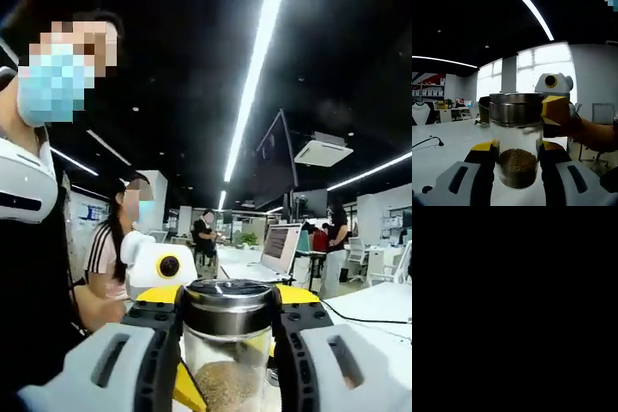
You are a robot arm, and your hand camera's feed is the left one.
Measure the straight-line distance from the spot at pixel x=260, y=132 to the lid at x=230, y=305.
Measured in 3D, the distance from the spot at pixel x=260, y=132 to the lid at x=230, y=305 is 3.47 m.
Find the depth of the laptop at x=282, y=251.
Looking through the camera, the laptop at x=282, y=251 is about 0.81 m away.
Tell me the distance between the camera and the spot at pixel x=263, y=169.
The range from the camera to the spot at pixel x=263, y=169 is 0.95 m.
